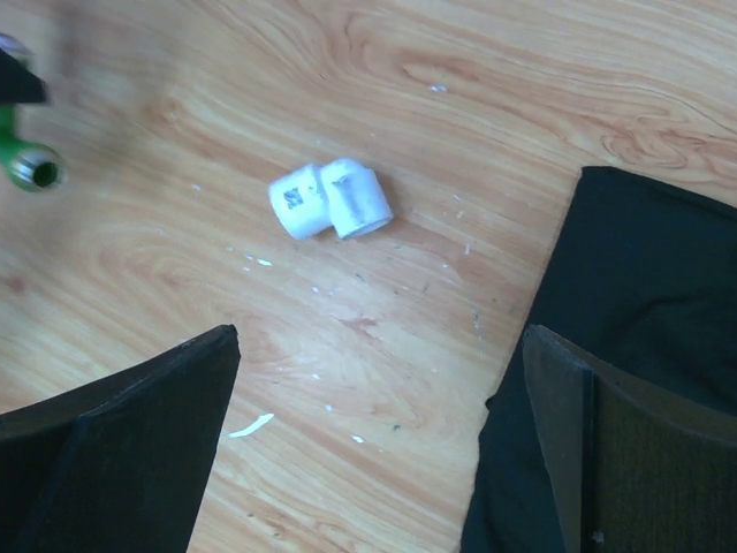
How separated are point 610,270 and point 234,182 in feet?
0.77

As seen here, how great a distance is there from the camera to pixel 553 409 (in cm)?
11.9

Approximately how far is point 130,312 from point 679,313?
342 millimetres

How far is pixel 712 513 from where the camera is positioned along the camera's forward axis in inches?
2.31

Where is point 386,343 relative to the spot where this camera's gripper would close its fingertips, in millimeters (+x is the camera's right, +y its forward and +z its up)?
(8, 152, -22)

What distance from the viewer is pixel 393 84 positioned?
29.8 cm

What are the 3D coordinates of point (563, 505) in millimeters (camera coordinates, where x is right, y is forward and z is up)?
(46, 114, -54)

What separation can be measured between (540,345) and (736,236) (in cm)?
18.1

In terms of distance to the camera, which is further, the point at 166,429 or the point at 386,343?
the point at 386,343

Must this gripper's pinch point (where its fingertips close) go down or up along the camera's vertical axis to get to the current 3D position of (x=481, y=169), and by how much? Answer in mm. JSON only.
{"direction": "up", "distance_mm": 81}

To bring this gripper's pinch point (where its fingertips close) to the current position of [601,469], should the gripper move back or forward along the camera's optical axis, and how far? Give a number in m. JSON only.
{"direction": "back", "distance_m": 0.059}

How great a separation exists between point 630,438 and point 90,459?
8.9 centimetres

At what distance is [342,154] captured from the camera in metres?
0.31

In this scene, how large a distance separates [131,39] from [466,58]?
0.23 meters

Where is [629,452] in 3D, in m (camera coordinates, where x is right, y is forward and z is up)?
(0.044, 0.080, -0.029)

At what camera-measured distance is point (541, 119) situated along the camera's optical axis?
0.28m

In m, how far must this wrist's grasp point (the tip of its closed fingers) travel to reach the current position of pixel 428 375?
0.15

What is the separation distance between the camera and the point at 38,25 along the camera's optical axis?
14.38 inches

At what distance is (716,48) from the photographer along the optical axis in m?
0.25

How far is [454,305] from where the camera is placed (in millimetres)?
290

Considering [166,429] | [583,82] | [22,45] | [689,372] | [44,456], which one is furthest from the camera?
[22,45]

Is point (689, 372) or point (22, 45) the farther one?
point (22, 45)

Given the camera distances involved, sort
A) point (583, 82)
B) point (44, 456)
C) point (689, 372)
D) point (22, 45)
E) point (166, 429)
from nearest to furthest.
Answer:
point (44, 456) → point (166, 429) → point (689, 372) → point (583, 82) → point (22, 45)

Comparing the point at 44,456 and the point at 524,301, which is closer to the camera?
the point at 44,456

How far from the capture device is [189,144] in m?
0.34

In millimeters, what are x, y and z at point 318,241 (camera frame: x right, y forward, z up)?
(-31, 312, 22)

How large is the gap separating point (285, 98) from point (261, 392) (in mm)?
189
